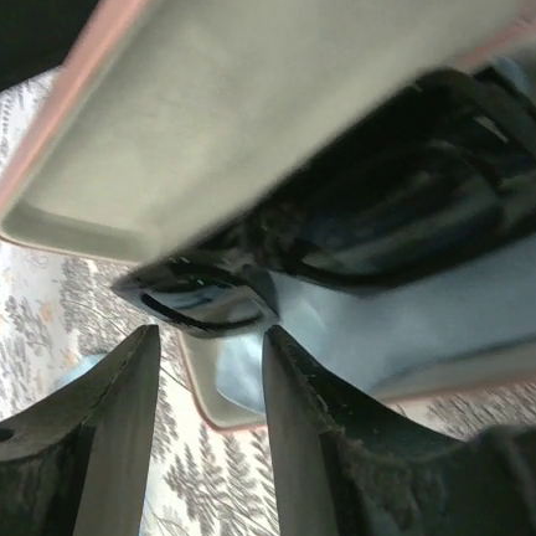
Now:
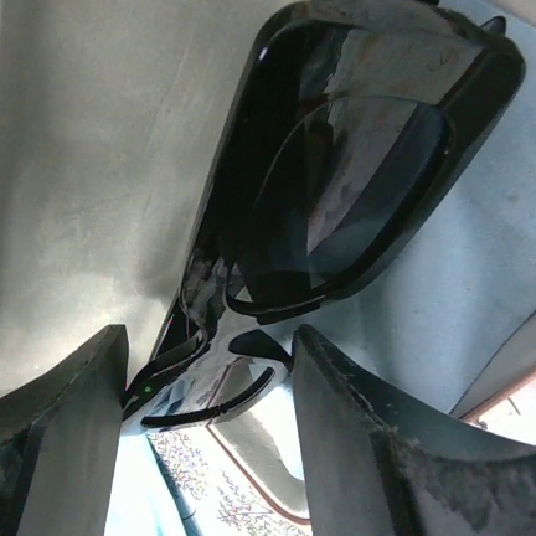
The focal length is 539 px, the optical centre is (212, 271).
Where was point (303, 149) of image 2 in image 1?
moved
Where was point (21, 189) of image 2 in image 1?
moved
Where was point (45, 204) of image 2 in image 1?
moved
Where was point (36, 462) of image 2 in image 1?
on the gripper
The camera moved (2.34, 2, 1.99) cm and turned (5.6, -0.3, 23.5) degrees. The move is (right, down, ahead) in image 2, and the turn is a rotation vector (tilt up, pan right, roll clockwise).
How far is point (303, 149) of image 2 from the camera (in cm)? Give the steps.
In image 1: it moved, so can't triangulate
Depth by eye ≈ 10.4 cm
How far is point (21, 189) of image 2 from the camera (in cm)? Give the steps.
In image 1: it moved, so can't triangulate
Depth by eye ≈ 8.9 cm
